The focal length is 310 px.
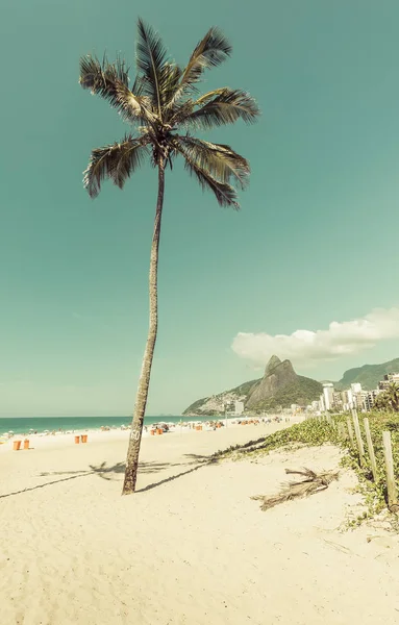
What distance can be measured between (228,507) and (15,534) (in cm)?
478

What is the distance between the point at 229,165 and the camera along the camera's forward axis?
11.6 meters

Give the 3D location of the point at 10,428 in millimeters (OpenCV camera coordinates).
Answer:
(-48179, 29680, 78812)

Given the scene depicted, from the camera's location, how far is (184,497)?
8812 mm

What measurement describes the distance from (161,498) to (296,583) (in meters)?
5.15

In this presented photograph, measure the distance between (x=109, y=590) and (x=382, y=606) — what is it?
356cm

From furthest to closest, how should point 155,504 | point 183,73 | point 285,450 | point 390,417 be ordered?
point 390,417 > point 285,450 > point 183,73 > point 155,504

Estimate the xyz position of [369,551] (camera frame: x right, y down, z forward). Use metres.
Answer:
(2.74, 3.86, 4.98)

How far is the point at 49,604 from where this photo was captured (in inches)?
153

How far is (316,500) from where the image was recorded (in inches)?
284

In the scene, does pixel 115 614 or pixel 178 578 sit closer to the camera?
pixel 115 614

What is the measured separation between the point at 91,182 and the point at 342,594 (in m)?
12.8

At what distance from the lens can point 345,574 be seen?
14.9ft

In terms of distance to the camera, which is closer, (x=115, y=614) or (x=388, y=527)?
(x=115, y=614)

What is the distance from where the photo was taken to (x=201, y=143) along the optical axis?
11.2 metres

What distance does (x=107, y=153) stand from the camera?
1058 cm

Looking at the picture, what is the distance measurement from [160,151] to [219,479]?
11.5m

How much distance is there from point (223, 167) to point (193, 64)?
3.41 meters

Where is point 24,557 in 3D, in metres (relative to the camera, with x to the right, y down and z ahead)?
(-3.00, 4.20, 5.28)

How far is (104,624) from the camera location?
3.57 m

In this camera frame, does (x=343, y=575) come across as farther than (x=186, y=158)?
No

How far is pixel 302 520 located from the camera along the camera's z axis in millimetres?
6398

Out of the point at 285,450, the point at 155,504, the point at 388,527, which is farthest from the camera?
the point at 285,450
